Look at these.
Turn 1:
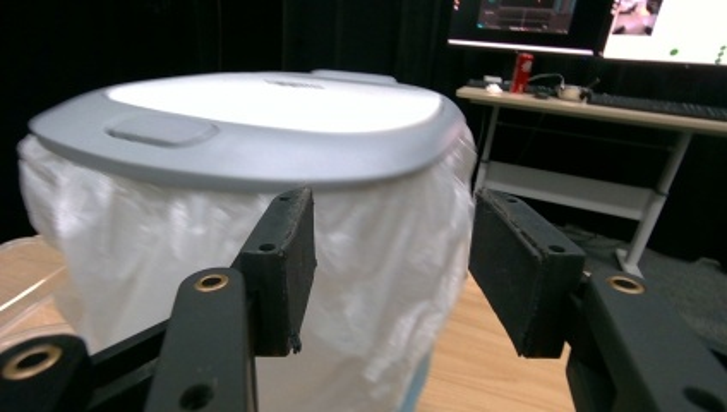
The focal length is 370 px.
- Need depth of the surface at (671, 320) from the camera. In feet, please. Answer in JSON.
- {"result_ft": 0.2}
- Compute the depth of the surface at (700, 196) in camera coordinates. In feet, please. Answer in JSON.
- {"result_ft": 5.4}
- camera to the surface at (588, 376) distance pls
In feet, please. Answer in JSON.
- {"result_ft": 0.2}
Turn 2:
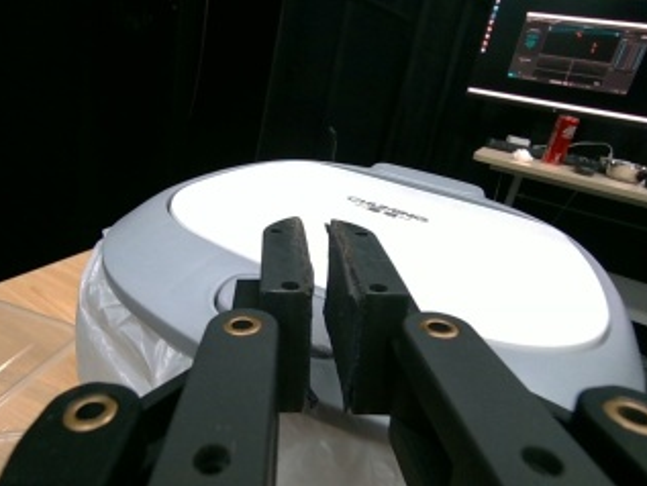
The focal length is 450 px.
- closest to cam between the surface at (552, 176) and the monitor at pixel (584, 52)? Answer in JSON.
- {"result": "surface at (552, 176)"}
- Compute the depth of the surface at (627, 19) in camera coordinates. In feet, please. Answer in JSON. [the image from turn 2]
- {"result_ft": 4.8}
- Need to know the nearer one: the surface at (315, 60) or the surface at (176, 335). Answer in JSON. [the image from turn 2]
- {"result": "surface at (176, 335)"}
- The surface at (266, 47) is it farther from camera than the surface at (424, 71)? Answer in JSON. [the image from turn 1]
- {"result": false}
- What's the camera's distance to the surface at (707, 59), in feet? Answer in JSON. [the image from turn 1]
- {"result_ft": 4.3}
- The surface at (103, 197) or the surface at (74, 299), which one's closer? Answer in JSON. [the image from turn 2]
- {"result": "surface at (74, 299)"}
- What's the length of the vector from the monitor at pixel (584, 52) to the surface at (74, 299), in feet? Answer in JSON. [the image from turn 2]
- {"result_ft": 5.5}
